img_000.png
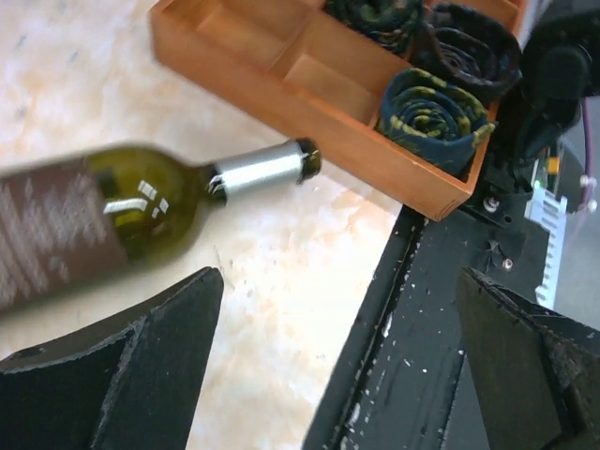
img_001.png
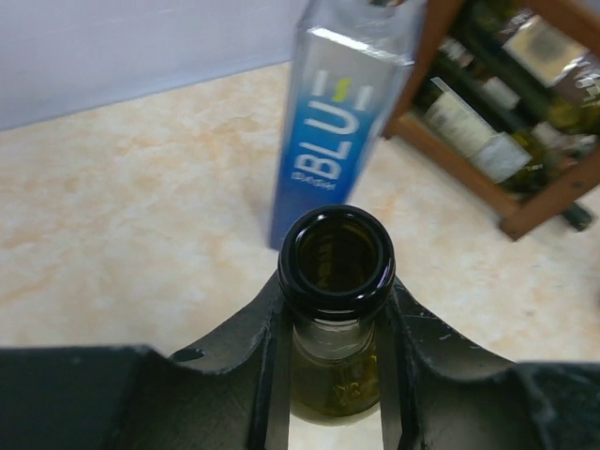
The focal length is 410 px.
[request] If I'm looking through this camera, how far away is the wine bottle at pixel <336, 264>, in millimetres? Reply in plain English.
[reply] 125 millimeters, roughly.
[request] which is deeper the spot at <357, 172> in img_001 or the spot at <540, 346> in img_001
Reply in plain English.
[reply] The spot at <540, 346> in img_001 is more distant.
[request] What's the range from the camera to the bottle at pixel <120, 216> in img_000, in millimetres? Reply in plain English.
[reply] 201 millimeters, roughly.
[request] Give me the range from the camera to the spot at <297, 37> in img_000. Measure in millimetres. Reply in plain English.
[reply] The spot at <297, 37> in img_000 sits about 328 millimeters away.
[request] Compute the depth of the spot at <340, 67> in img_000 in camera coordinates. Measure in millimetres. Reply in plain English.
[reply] The depth is 355 millimeters.
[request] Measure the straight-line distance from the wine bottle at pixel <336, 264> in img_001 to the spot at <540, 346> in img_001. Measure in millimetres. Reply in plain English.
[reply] Just about 411 millimeters.
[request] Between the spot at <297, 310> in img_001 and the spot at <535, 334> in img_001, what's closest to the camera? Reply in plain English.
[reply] Should be the spot at <297, 310> in img_001.
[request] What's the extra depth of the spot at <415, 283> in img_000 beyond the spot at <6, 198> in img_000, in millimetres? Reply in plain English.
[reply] Roughly 112 millimeters.
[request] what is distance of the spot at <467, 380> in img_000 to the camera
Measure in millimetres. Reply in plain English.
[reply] About 276 millimeters.
